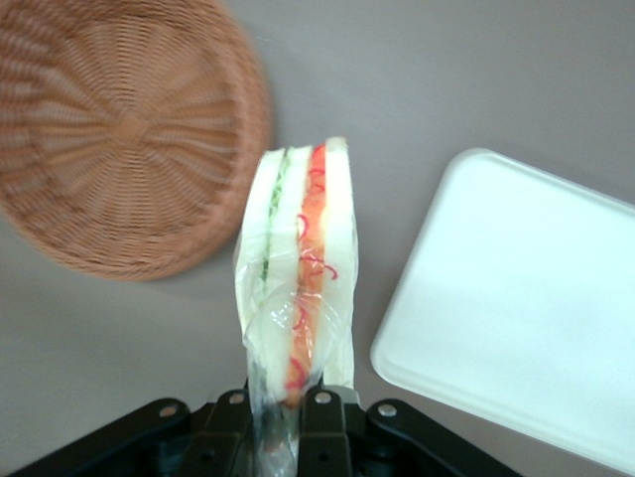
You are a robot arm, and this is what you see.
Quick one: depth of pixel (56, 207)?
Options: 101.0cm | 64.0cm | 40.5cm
40.5cm
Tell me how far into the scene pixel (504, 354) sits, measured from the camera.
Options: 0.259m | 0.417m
0.417m
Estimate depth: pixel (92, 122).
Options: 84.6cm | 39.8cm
39.8cm
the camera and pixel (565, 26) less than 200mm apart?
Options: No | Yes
No
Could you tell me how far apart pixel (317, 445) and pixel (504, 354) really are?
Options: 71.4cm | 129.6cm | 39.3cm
39.3cm
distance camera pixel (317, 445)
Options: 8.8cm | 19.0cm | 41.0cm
8.8cm
